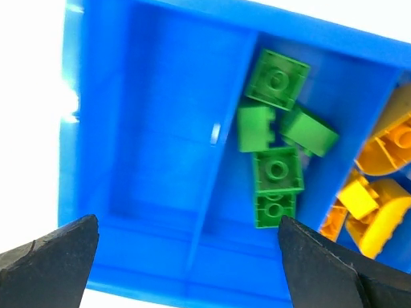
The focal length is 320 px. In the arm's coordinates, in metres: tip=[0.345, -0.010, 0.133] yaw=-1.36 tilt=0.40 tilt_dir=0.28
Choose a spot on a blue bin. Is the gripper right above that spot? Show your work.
Blue bin: at (135, 113)
Spot straight below the gripper: (197, 138)
Gap right in the image ≈ -0.048 m
Gap up in the image ≈ 0.021 m
Image right, in the arm's axes = (cos(yaw), sin(yaw)) = (cos(-1.36), sin(-1.36)) = (0.209, -0.978)
Image up, in the arm's axes = (-sin(yaw), cos(yaw)) = (0.978, 0.209)
Move = gap right × image right + gap up × image up = -0.048 × (0.209, -0.978) + 0.021 × (0.978, 0.209) = (0.011, 0.051) m
Goal = tip + move = (0.345, -0.010) + (0.011, 0.051) = (0.356, 0.041) m
Length of the move = √(0.011² + 0.051²) = 0.052 m
Lined up (within 0.02 m)? 0.052 ≥ 0.02, so no
